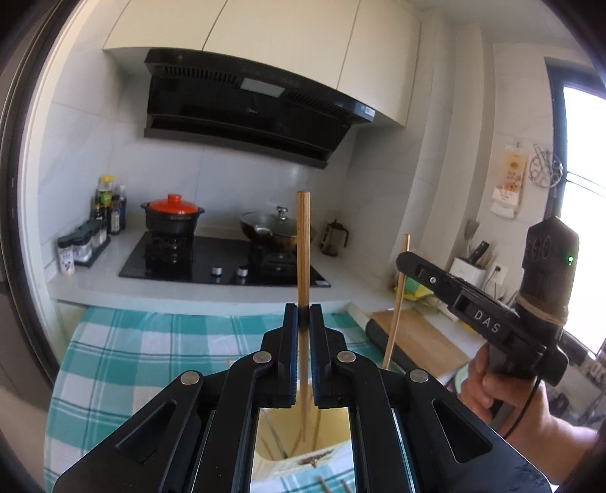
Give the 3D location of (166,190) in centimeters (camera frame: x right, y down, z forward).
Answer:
(-63.2, -28.4, 93.9)

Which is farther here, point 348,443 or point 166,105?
point 166,105

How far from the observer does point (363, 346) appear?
664mm

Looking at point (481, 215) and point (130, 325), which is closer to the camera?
point (130, 325)

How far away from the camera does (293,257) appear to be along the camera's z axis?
3.103 ft

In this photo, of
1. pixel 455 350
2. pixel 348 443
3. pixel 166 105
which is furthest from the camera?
pixel 166 105

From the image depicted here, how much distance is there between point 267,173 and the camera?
1114 mm

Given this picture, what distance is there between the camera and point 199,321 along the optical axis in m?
0.584

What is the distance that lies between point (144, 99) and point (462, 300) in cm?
125.4

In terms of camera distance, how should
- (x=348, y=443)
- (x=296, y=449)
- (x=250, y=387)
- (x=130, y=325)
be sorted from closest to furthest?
1. (x=250, y=387)
2. (x=348, y=443)
3. (x=296, y=449)
4. (x=130, y=325)

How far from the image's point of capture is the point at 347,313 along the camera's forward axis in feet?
2.702

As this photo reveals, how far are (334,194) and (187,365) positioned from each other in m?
1.129

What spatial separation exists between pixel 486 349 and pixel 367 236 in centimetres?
97.6

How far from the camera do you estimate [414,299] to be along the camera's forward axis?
866 mm

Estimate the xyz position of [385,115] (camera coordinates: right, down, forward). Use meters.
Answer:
(0.355, -0.570, 0.820)

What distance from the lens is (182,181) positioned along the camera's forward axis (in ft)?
3.140

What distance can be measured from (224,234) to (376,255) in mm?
733

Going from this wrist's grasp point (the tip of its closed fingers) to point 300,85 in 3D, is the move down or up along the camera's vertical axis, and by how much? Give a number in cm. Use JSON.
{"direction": "up", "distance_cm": 61.2}

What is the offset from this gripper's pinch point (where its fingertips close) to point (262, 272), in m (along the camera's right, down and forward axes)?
(-0.143, 0.041, 0.721)

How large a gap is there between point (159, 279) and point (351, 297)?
66.1cm

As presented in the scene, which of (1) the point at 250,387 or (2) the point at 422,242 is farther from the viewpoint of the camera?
(2) the point at 422,242

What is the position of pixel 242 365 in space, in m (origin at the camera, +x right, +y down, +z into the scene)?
(-0.021, 0.040, 0.073)

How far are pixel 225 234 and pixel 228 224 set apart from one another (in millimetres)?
54

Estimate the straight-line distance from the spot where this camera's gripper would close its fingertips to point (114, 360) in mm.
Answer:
512

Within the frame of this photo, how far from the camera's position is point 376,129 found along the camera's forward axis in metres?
1.054

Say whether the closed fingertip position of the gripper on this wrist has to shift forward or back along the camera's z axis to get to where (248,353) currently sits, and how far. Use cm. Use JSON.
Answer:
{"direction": "forward", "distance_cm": 40.2}

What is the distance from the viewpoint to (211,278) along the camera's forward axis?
0.707 meters
